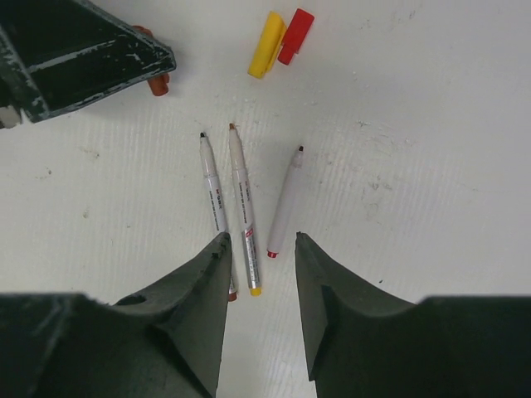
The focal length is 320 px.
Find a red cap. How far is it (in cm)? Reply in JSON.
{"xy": [303, 20], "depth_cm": 20.8}
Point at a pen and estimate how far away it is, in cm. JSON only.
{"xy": [241, 178], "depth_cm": 23.6}
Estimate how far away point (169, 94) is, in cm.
23.4
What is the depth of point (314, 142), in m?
0.23
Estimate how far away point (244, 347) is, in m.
0.27
